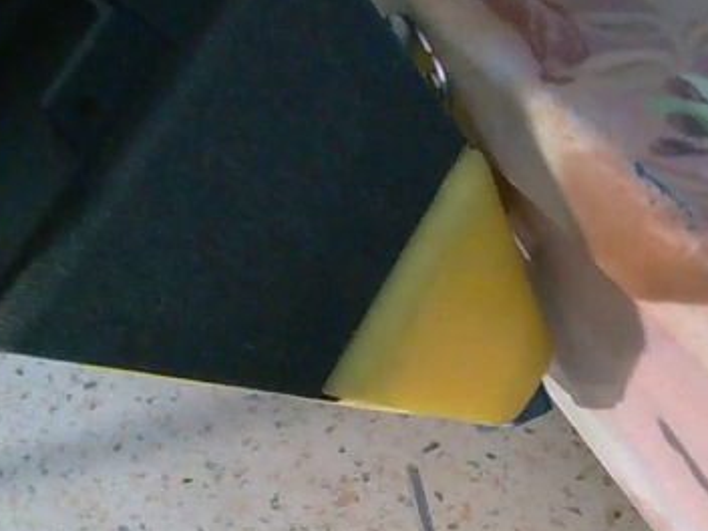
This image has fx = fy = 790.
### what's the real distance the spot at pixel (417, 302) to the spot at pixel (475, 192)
0.016 m.

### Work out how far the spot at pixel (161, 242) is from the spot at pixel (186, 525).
0.134 m.

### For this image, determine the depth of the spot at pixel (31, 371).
0.244 m.

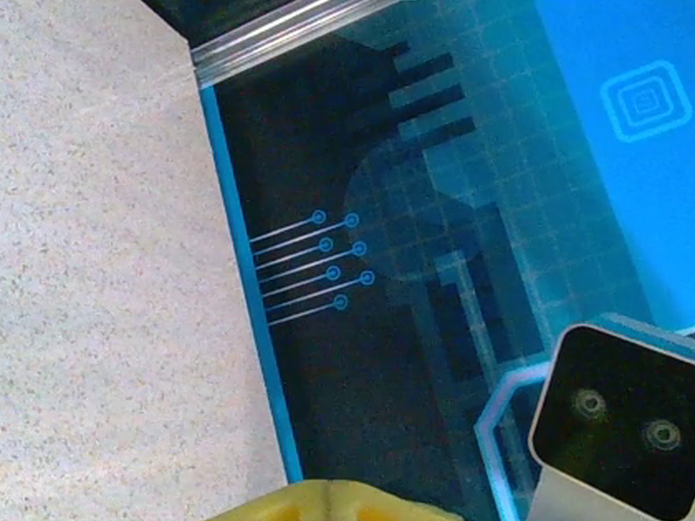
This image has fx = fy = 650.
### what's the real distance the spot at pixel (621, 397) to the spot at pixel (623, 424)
0.007 m.

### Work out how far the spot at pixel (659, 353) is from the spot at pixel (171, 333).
0.467 m.

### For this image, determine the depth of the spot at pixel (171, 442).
0.506 m.

